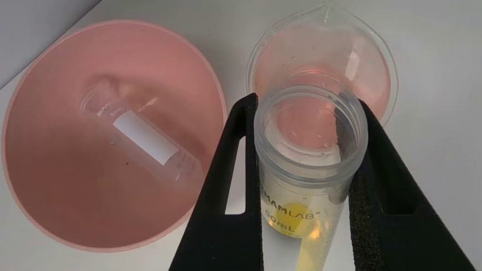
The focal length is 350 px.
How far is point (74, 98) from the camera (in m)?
0.269
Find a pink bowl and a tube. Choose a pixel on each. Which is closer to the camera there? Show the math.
Pink bowl: pixel (60, 198), depth ≈ 24.3 cm
Tube: pixel (304, 186), depth ≈ 9.6 cm
Depths: 9.6 < 24.3
Closer: tube
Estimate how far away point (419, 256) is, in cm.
6.8
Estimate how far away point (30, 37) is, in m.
0.298
